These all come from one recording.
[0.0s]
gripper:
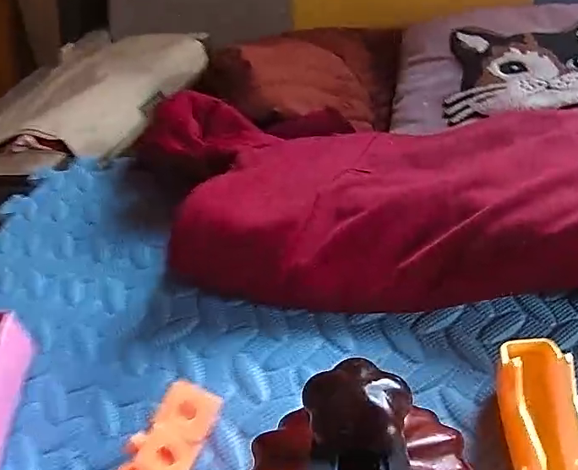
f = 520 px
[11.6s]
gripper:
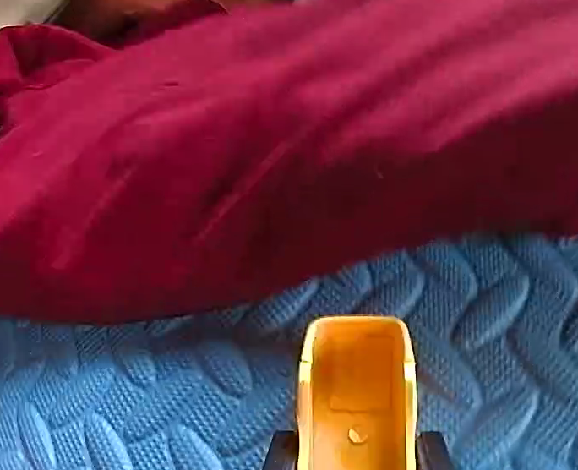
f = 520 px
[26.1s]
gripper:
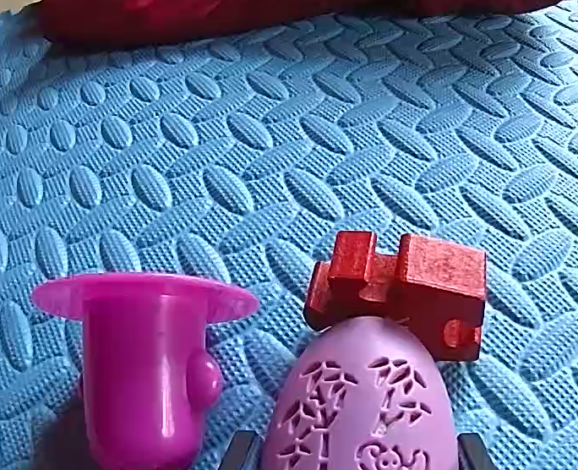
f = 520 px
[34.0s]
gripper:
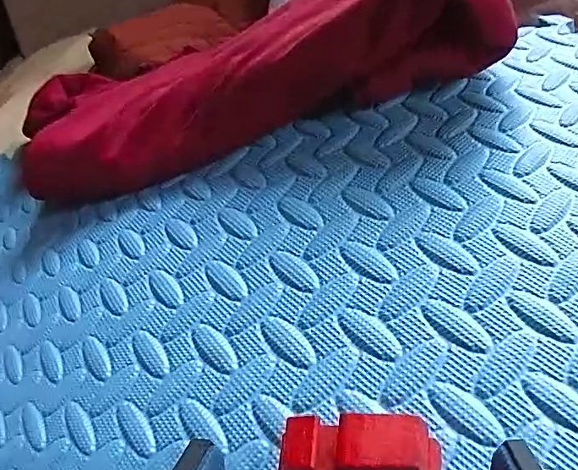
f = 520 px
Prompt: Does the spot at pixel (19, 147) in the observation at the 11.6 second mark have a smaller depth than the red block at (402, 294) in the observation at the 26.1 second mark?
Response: no

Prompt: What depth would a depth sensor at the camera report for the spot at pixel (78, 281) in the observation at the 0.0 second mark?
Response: around 29.6 cm

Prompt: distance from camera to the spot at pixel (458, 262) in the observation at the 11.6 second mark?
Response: around 14.6 cm

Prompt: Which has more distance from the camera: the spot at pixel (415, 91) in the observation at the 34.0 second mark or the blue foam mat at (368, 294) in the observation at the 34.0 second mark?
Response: the spot at pixel (415, 91) in the observation at the 34.0 second mark

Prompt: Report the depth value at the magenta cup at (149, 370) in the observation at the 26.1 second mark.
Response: around 10.8 cm

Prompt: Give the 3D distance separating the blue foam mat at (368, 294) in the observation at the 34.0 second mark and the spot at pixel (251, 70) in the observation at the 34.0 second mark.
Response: around 14.2 cm

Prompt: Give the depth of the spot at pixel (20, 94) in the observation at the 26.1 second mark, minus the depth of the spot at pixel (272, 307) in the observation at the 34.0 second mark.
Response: 6.6 cm

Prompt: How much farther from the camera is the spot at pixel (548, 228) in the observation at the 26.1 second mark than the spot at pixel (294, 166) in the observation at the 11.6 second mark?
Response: 3.7 cm

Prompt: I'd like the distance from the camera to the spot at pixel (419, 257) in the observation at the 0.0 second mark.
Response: around 23.6 cm

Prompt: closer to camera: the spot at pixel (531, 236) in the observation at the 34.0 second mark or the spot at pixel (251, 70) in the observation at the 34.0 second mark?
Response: the spot at pixel (531, 236) in the observation at the 34.0 second mark

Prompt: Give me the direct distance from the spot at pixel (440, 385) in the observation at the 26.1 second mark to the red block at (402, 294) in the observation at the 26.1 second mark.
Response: around 2.3 cm

